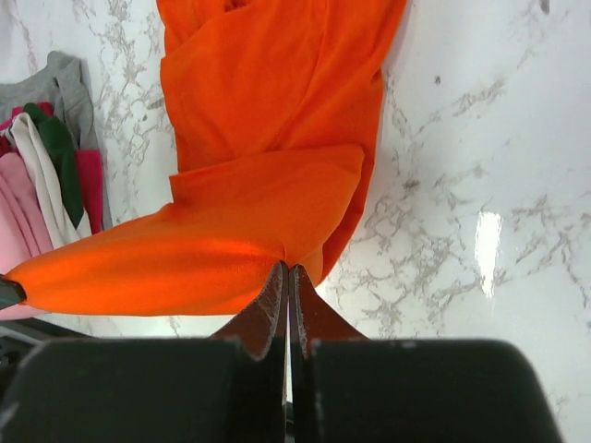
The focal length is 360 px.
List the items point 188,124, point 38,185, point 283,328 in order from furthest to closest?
point 38,185 → point 188,124 → point 283,328

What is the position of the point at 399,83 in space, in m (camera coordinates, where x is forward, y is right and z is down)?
(0.291, 0.085, -0.112)

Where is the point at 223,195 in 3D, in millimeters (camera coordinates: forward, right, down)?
(326, -64, -25)

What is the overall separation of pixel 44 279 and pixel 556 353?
1.188 ft

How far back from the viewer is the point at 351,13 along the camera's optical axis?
281mm

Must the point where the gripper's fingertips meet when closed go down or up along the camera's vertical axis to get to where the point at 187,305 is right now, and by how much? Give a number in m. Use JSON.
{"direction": "down", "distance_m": 0.024}

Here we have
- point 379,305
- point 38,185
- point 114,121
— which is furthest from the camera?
point 114,121

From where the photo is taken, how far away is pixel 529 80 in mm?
255

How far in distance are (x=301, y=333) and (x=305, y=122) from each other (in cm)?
25.3

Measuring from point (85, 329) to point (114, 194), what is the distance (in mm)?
199

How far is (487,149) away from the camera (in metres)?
0.271

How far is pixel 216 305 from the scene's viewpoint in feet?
0.629

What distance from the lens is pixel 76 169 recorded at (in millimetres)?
410

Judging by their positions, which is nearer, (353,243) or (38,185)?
(353,243)

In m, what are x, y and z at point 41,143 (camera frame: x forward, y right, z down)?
(0.389, -0.275, -0.086)

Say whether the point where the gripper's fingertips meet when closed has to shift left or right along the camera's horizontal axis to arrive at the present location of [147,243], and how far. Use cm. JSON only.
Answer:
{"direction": "left", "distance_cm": 7.9}

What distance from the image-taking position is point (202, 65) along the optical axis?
1.106 ft

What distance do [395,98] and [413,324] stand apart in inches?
7.50

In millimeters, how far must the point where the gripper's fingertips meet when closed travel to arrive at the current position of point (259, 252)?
29

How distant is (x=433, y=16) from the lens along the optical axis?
0.902 ft

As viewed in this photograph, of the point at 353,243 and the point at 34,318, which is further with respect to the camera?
the point at 34,318

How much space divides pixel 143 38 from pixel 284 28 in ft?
0.592

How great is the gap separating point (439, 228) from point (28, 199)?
41.5 centimetres

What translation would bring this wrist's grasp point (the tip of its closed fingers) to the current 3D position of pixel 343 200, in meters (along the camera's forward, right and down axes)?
(0.102, 0.037, -0.036)

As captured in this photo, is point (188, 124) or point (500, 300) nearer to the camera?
point (500, 300)

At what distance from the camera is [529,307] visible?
272 mm

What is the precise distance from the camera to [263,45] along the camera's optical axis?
314 mm
